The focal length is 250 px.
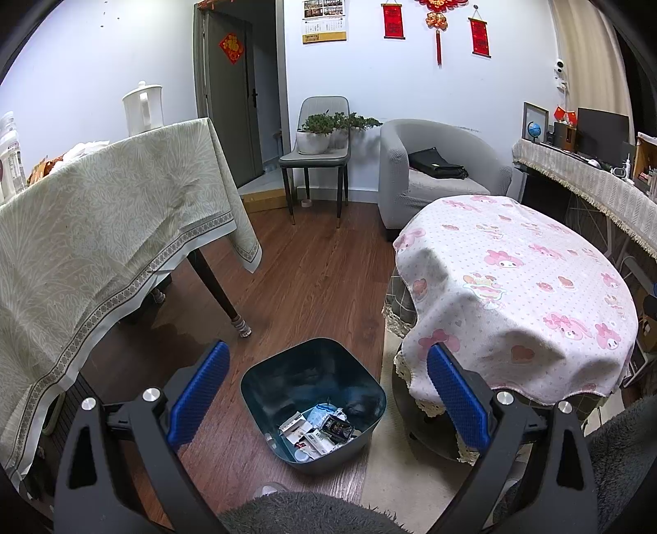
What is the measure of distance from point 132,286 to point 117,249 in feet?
0.235

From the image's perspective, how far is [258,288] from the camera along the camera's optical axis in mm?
1105

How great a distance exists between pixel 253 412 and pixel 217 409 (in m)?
0.335

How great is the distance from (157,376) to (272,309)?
0.537 metres

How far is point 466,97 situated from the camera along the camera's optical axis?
48.88 inches

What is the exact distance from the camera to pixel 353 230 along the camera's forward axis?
152.0 centimetres

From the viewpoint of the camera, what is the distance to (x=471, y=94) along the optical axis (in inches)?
47.75

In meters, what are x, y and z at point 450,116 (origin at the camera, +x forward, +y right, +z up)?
(1.362, 0.863, 1.086)

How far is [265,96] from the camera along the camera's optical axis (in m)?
2.500

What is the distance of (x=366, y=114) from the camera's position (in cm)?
151.2

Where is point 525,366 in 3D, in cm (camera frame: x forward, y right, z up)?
(20.9, 23.0, -10.9)

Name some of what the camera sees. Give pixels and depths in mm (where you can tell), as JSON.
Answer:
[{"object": "white kettle", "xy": [144, 107], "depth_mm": 314}, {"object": "dark teal trash bin", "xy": [263, 380], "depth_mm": 495}, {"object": "grey armchair", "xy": [398, 174], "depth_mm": 1107}, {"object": "beige patterned cloth", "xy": [103, 230]}]

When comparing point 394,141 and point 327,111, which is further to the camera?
point 327,111

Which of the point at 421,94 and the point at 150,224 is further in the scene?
the point at 421,94

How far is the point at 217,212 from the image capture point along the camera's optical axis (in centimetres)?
53.0

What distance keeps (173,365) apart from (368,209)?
1.569 metres

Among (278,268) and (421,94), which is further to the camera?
(421,94)

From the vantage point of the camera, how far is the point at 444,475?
438 mm
